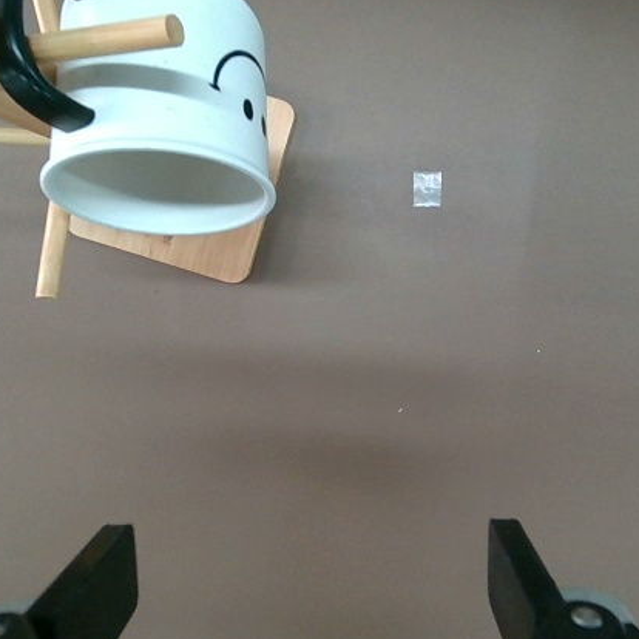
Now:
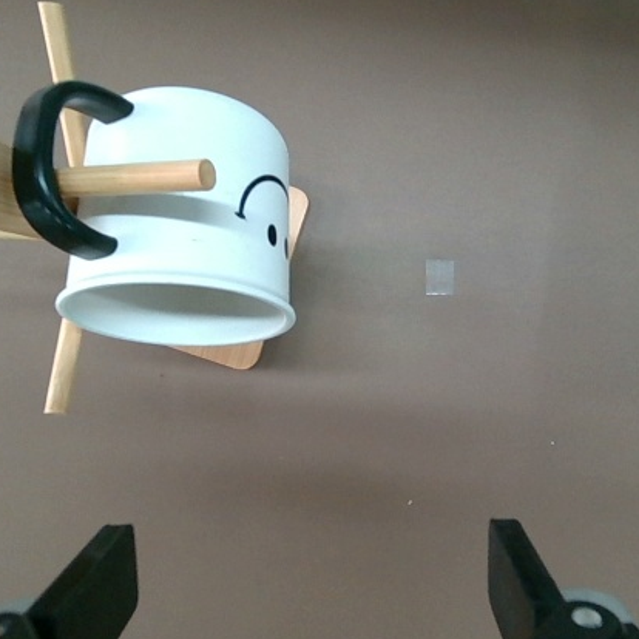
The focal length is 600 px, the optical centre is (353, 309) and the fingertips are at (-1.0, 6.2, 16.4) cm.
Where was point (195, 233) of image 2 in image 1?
[170, 103]
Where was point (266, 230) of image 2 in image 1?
[241, 104]
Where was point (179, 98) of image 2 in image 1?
out of view
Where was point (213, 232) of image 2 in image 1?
[188, 102]
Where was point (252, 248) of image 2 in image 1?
[228, 120]
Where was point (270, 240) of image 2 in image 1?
[247, 114]
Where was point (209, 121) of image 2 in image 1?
out of view
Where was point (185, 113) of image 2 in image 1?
out of view
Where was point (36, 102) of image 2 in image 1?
out of view
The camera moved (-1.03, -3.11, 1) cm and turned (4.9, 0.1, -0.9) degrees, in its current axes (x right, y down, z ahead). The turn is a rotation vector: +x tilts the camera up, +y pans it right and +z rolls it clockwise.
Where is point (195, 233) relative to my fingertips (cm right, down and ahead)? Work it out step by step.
Match in image 1: (170, 103)
Lens distortion: small
With the camera's turn undone = (170, 103) rotated by (-4.9, -0.1, 0.9) degrees = (176, 156)
Shift in y = 156 - 233 = -77 px
Pixels from centre = 156 - 309 = -153 px
Depth = (focal length × move down - pixels from centre × move ahead) / shift = (600 × (-3.11) - (-153) × 1) / (-77) = (-1866 - (-153)) / (-77) = -1713 / (-77) = 22.2 cm
Right of the camera = (x - centre x) × depth / focal length = (195 - 353) × 22.2 / 600 = -5.8 cm
Down from the camera = (y - centre y) × depth / focal length = (233 - 309) × 22.2 / 600 = -2.8 cm
Offset = (right, down, depth) - fingertips = (-5.8, -2.8, 22.2) - (-1.0, 6.2, 16.4) = (-4.8, -9.0, 5.8) cm
Between the fingers? no
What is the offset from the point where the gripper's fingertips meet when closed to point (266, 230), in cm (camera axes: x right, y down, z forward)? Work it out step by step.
Match in image 1: (241, 104)
Lens distortion: small
With the camera's turn undone = (241, 104) rotated by (-4.9, -0.1, 0.9) degrees = (245, 158)
Shift in y = 158 - 230 = -72 px
Pixels from centre = 158 - 309 = -151 px
Depth = (focal length × move down - pixels from centre × move ahead) / shift = (600 × (-3.11) - (-151) × 1) / (-72) = (-1866 - (-151)) / (-72) = -1715 / (-72) = 23.8 cm
Right of the camera = (x - centre x) × depth / focal length = (266 - 353) × 23.8 / 600 = -3.5 cm
Down from the camera = (y - centre y) × depth / focal length = (230 - 309) × 23.8 / 600 = -3.1 cm
Offset = (right, down, depth) - fingertips = (-3.5, -3.1, 23.8) - (-1.0, 6.2, 16.4) = (-2.5, -9.3, 7.4) cm
Between the fingers? no
